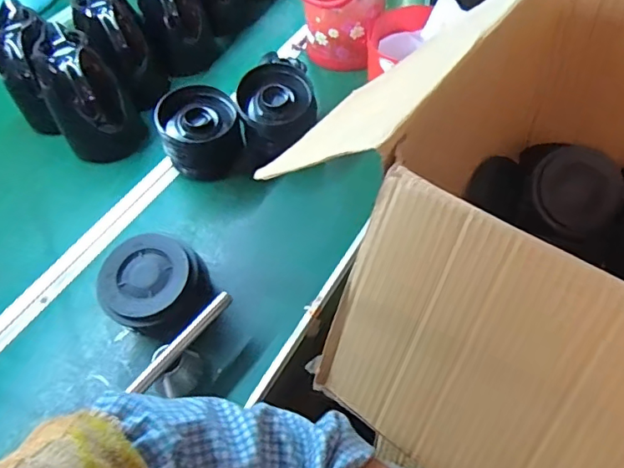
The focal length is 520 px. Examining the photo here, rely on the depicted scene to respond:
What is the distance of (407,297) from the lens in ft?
1.395

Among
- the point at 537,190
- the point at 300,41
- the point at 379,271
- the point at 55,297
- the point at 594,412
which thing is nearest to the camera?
the point at 594,412

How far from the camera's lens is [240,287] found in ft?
2.485

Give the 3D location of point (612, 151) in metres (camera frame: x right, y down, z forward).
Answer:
(0.470, -0.129, 0.778)

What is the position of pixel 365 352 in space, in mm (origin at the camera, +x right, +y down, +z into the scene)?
(48, 103, 460)

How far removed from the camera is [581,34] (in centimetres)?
67.2

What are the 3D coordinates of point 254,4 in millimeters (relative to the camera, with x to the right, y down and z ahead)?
(-130, -522, 1149)

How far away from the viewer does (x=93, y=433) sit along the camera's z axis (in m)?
0.333

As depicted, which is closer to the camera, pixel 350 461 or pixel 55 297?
pixel 350 461

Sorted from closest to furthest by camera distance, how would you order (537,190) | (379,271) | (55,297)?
(379,271) < (537,190) < (55,297)

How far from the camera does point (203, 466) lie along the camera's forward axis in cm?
35.5

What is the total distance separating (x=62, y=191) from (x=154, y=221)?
0.254 meters

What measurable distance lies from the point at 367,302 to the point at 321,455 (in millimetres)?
127

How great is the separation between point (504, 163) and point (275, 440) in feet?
1.763

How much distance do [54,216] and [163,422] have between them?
28.31 inches

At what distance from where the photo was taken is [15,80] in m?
0.881

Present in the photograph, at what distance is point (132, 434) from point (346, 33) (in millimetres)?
807

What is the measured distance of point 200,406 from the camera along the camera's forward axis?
1.273 ft

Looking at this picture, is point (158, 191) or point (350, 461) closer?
point (350, 461)

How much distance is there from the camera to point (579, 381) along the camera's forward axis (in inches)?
14.04

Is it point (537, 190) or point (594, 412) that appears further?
point (537, 190)

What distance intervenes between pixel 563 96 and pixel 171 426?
709 mm

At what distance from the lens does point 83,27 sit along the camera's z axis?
0.890m
